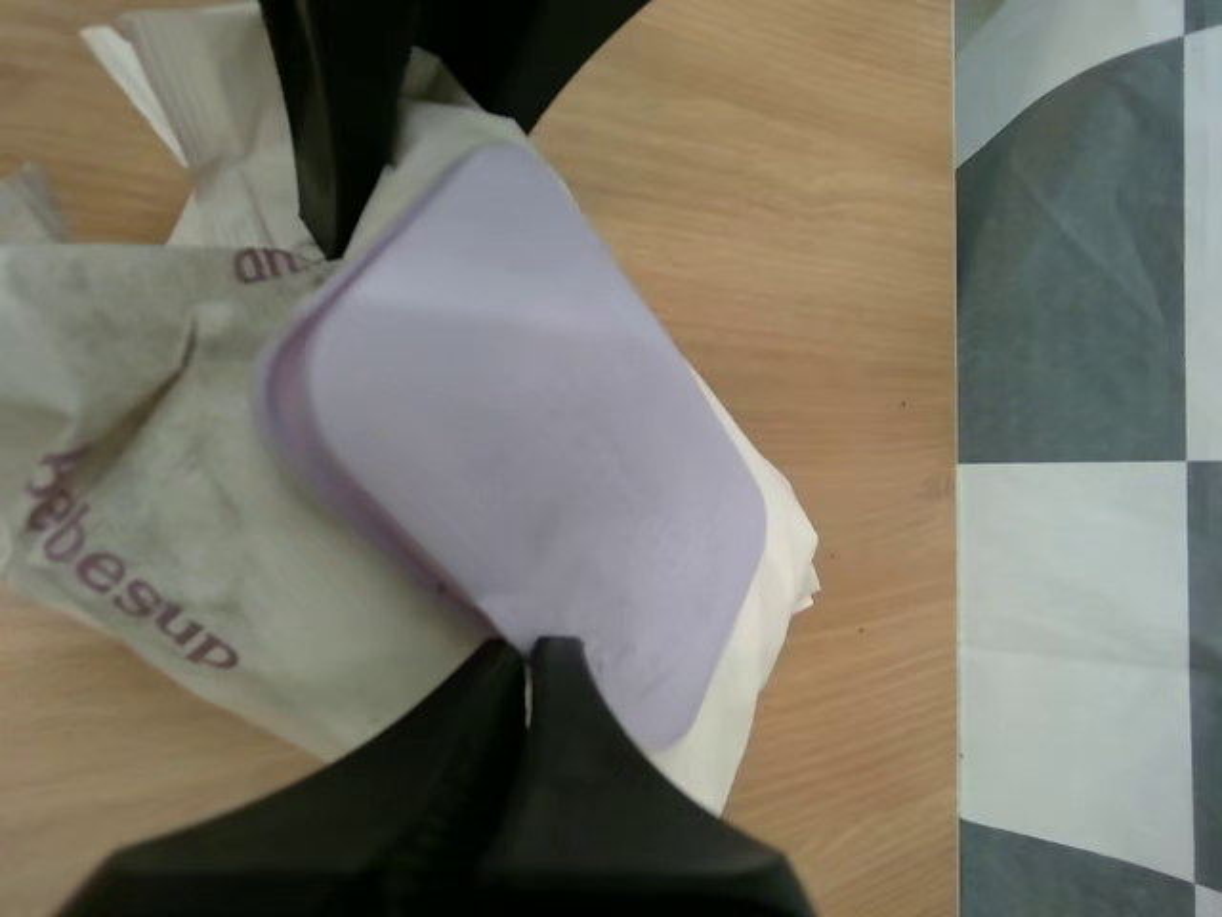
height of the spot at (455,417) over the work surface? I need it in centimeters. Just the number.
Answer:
9.0
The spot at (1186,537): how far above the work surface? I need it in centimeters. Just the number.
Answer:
7.5
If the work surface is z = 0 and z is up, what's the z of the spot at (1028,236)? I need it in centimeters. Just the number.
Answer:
2.6
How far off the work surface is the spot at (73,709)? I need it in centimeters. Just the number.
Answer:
0.0
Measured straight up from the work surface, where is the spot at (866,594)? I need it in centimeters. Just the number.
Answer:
0.0
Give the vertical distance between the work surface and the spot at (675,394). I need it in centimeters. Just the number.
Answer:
8.8
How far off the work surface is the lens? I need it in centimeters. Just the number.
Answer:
20.0
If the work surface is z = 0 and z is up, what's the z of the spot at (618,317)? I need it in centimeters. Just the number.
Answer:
8.9
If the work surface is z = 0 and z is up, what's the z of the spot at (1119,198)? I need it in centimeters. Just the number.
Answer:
5.7
